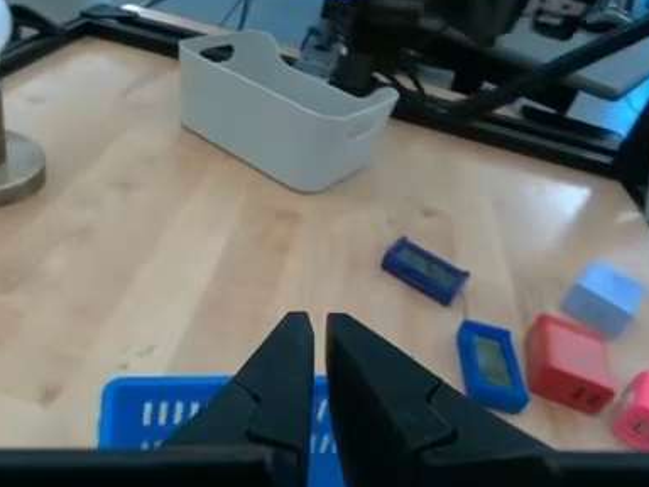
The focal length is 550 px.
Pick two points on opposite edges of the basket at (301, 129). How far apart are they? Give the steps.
True span ≈ 21.1 cm
Edges: (182, 69), (374, 152)
Span in pixels = √((374 − 182)² + (152 − 69)²) = 209 px
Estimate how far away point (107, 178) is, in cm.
47.2
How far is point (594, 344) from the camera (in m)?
0.372
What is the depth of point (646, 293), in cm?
49.6
